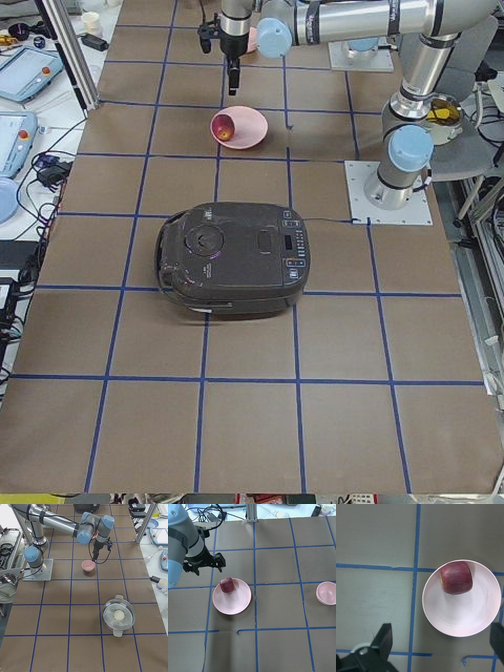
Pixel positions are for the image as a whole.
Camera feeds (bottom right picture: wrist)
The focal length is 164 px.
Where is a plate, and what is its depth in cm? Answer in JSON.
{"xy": [465, 616], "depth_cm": 43.8}
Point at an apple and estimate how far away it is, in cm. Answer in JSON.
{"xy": [456, 578], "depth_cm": 34.7}
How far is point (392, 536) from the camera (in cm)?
40.8
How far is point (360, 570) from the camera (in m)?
0.419
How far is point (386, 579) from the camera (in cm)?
42.4
